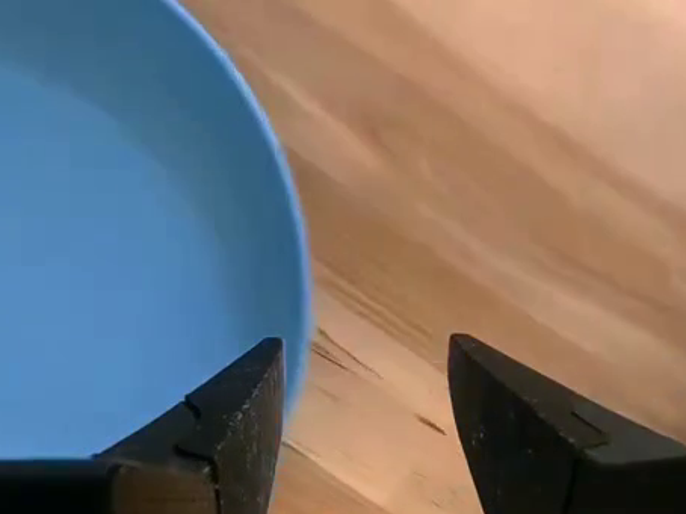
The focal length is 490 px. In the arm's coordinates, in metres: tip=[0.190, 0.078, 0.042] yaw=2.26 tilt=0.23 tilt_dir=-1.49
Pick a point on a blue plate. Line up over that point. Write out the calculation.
Blue plate: pixel (24, 241)
Going straight down, the gripper lands at: (387, 289)
Error right in the picture ≈ -0.131 m
Error up in the picture ≈ 0.014 m
Picture right, in the arm's axes = (cos(yaw), sin(yaw)) = (cos(2.26), sin(2.26)) = (-0.636, 0.772)
Picture up, in the arm's axes = (-sin(yaw), cos(yaw)) = (-0.772, -0.636)
Move = error right × picture right + error up × picture up = -0.131 × (-0.636, 0.772) + 0.014 × (-0.772, -0.636) = (0.073, -0.110) m
Target = tip + move = (0.190, 0.078) + (0.073, -0.110) = (0.263, -0.032) m
Distance to move = √(0.073² + (-0.110)²) = 0.132 m
Lined up already (within 0.02 m)? 0.132 ≥ 0.02, so no
